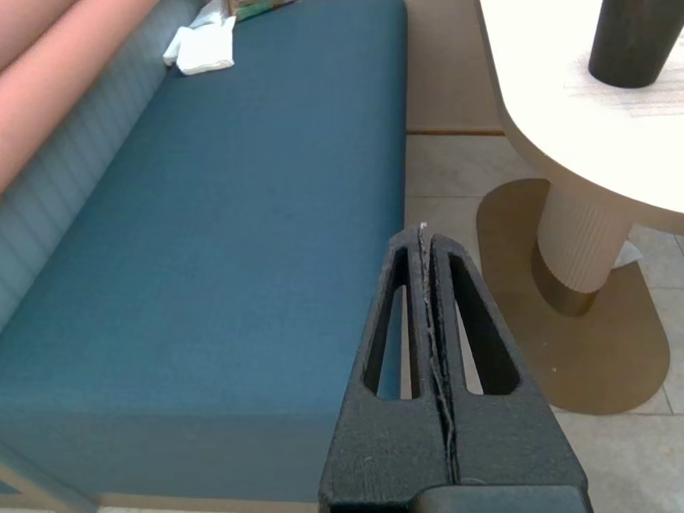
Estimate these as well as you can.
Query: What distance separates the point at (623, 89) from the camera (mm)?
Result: 423 mm.
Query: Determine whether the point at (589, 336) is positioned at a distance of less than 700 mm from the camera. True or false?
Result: False.
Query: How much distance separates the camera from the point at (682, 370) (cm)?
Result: 98.5 cm.
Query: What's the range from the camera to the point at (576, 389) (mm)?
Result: 984 mm.
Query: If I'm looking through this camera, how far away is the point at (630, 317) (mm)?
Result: 1079 mm.
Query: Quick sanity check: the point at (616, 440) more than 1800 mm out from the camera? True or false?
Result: False.
